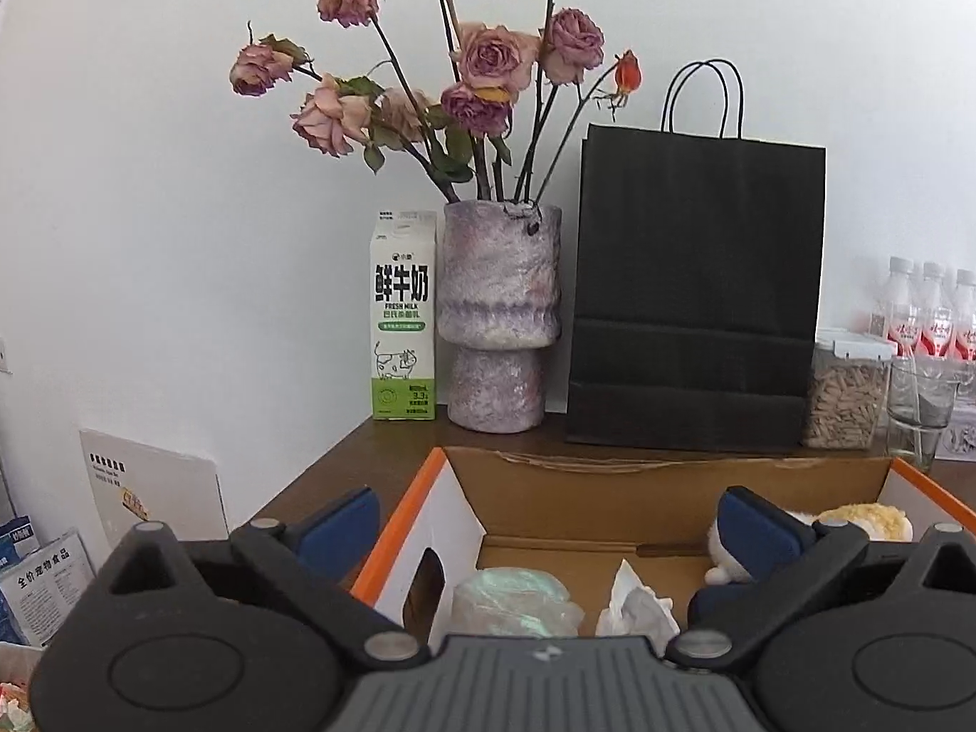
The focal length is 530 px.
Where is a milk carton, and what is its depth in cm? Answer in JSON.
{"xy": [401, 360], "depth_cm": 57.3}
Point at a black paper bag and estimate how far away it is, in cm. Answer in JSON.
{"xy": [698, 235], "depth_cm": 50.8}
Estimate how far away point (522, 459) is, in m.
0.34
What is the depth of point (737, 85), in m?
0.56
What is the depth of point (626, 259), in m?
0.52
